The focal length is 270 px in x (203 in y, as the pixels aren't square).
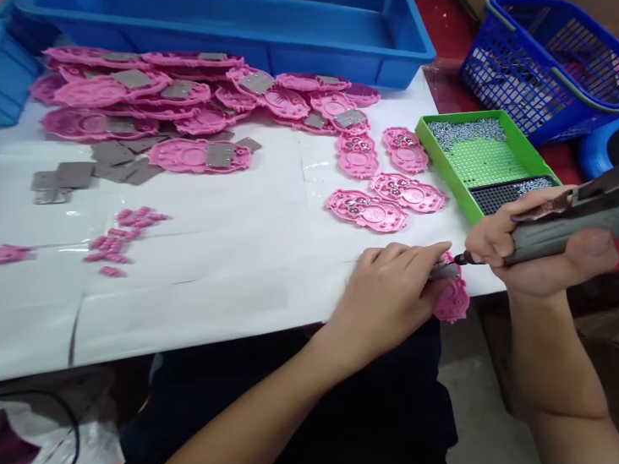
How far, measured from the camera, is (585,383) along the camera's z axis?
21.5 centimetres

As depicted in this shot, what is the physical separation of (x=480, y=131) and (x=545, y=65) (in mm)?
120

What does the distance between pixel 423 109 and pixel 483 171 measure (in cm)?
16.5

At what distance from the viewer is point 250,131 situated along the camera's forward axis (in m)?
0.349

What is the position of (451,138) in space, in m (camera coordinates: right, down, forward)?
(0.198, -0.175, 0.324)

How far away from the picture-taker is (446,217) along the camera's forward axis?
299 mm

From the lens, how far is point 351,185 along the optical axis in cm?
31.6

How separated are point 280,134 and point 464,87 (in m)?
0.336

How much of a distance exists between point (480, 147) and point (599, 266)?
30.2cm

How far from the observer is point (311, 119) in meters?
0.340

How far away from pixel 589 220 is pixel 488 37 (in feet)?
1.374

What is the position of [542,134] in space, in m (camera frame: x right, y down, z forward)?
(0.324, -0.181, 0.289)

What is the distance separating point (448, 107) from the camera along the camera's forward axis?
1.184ft

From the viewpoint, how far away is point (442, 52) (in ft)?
1.337

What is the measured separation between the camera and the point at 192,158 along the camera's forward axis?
336 mm

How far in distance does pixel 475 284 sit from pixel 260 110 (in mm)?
388

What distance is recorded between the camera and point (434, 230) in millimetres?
292

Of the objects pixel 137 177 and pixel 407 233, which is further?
pixel 137 177

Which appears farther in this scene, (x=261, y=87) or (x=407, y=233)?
(x=261, y=87)

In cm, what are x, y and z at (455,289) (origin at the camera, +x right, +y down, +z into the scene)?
(16.0, 8.5, 27.0)
